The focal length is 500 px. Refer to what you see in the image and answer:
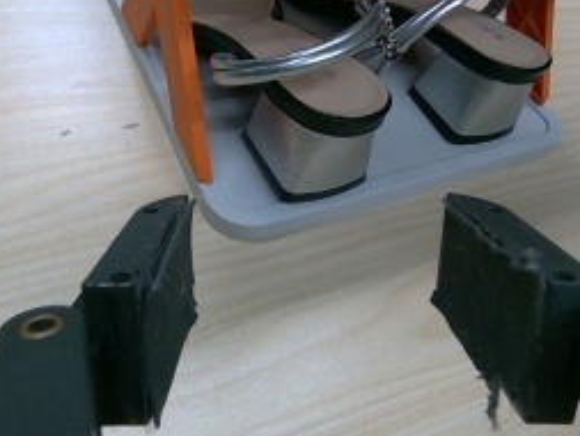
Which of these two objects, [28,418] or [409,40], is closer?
[28,418]

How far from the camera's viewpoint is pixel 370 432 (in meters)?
0.194

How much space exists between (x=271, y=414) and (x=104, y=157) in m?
0.145

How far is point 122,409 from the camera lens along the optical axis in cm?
7.4

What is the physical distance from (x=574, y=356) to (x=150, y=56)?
10.28 inches

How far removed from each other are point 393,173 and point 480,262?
18.2 centimetres

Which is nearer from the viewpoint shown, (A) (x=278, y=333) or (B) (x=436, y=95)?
(A) (x=278, y=333)

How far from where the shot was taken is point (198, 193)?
237 mm

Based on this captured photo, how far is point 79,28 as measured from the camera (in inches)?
11.75

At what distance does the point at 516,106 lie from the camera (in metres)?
0.280

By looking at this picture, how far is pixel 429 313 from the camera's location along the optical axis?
0.232 m

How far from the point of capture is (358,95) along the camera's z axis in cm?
21.4

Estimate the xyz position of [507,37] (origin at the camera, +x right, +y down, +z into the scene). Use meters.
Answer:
(0.120, -0.099, 0.272)

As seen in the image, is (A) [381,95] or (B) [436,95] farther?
(B) [436,95]

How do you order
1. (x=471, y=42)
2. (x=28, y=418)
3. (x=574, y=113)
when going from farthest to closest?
(x=574, y=113)
(x=471, y=42)
(x=28, y=418)

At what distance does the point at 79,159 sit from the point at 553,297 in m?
0.224

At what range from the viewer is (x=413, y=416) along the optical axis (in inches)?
7.95

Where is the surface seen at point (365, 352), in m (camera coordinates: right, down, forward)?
(0.032, 0.057, 0.214)

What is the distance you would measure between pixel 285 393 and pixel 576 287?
14.4cm

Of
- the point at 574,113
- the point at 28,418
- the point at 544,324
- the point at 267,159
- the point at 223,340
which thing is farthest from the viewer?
the point at 574,113

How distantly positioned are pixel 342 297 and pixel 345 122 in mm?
78

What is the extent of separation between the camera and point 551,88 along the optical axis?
1.215 feet

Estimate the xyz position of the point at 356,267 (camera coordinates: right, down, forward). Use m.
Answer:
(0.031, 0.023, 0.238)
